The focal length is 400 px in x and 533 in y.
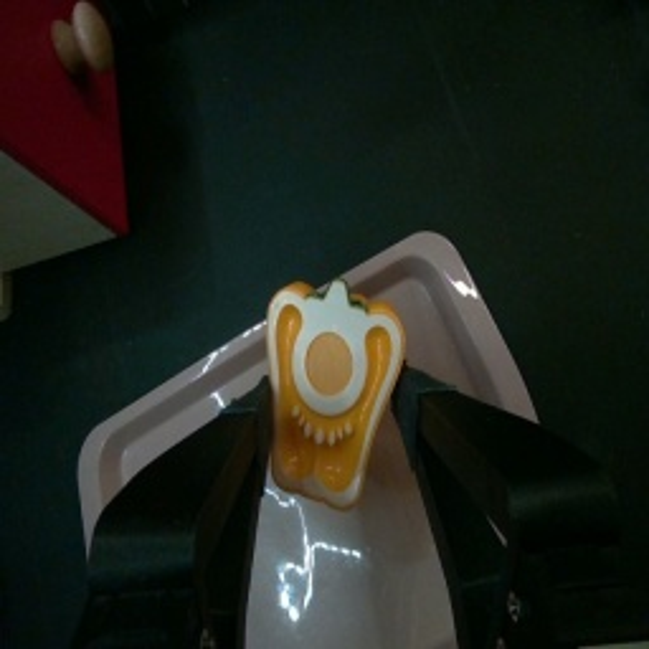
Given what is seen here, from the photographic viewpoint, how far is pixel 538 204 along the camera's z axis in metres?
0.178

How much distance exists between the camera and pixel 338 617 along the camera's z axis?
168 millimetres

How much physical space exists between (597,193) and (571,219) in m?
0.014

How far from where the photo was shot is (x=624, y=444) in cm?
16.2

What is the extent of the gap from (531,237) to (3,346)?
27.4 centimetres

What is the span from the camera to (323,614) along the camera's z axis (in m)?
0.169

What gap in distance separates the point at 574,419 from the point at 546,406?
0.46 inches

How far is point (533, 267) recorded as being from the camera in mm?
175

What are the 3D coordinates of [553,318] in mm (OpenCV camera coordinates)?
(99, -3, 172)

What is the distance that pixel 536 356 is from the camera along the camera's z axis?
171mm

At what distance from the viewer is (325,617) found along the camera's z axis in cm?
16.8

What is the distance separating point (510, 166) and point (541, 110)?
0.082ft

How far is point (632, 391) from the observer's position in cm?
16.4

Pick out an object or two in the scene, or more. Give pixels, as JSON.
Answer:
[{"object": "pink tray", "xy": [429, 295]}]

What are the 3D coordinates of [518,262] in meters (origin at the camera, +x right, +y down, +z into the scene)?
(0.086, -0.022, 0.177)
